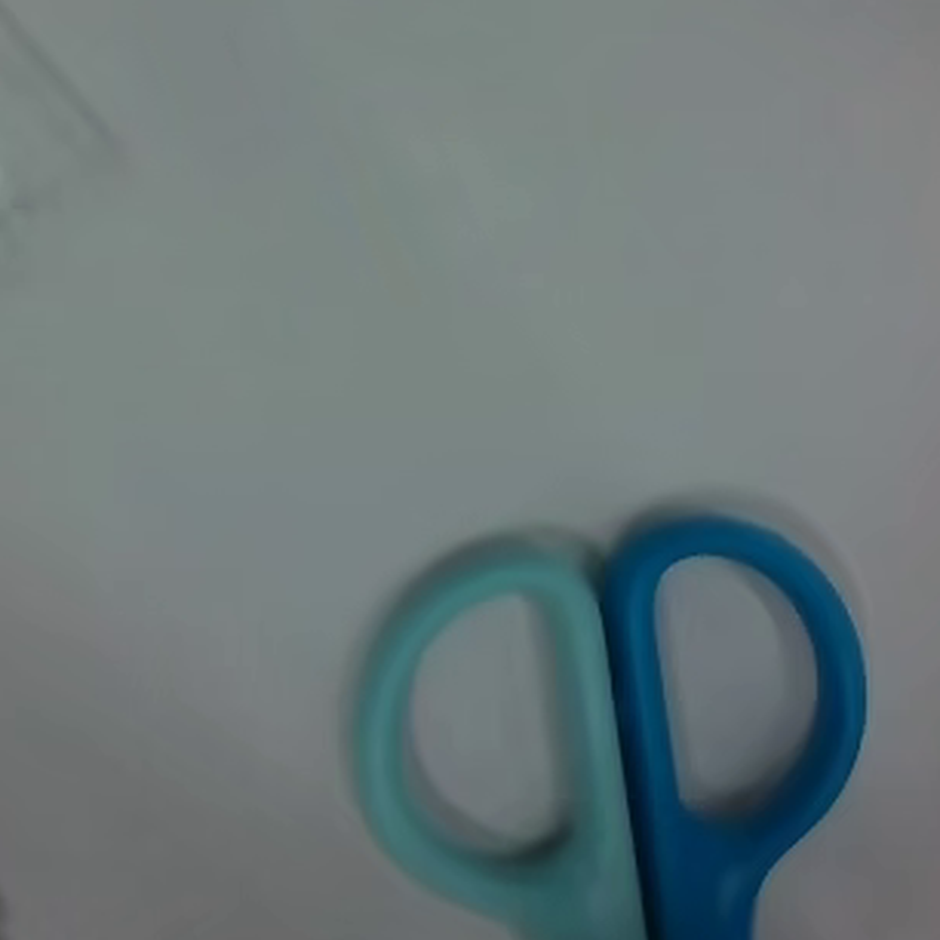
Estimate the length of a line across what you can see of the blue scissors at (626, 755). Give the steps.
True span: about 5.3 cm
Endpoints: (354, 755), (855, 755)
Span in pixels = 855 - 354 = 501 px
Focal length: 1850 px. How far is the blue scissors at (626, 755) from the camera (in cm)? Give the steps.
Depth = focal length * true span / span in pixels = 1850 * 5.3 / 501 = 19.6 cm
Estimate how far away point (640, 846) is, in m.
0.187
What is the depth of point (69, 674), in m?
0.173
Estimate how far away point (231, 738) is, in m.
0.178
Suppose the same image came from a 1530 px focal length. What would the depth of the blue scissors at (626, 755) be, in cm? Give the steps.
Depth = focal length * true span / span in pixels = 1530 * 5.3 / 501 = 16.2 cm
